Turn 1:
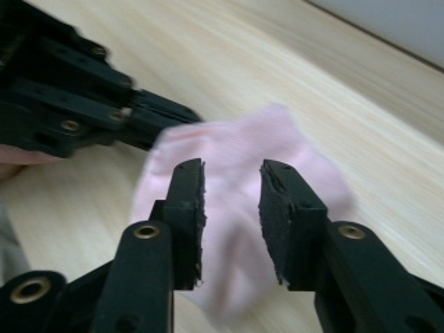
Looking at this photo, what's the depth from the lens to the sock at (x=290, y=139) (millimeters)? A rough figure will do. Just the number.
168
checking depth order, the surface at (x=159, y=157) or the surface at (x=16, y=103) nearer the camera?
surface at (x=16, y=103)
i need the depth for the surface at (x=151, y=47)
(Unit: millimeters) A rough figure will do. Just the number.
231
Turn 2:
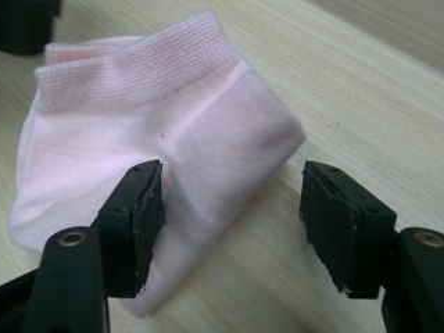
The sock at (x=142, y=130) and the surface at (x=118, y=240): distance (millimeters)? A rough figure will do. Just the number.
39
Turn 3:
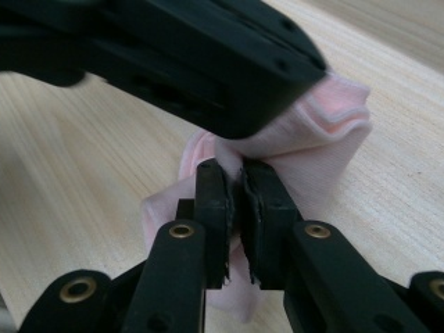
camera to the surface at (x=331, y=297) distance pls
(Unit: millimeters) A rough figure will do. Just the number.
49
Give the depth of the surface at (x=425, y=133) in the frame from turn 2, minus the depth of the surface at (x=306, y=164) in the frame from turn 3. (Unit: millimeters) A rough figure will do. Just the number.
28
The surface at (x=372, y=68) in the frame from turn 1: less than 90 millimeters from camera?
no
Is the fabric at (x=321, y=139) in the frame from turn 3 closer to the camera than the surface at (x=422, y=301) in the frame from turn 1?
no
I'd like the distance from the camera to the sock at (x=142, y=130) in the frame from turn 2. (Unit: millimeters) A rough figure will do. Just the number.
92
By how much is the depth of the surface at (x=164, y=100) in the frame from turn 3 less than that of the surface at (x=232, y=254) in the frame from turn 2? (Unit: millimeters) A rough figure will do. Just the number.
48
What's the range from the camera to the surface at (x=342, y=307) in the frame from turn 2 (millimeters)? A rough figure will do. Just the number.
99
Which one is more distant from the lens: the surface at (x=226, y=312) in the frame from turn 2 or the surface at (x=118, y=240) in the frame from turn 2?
surface at (x=226, y=312) in the frame from turn 2
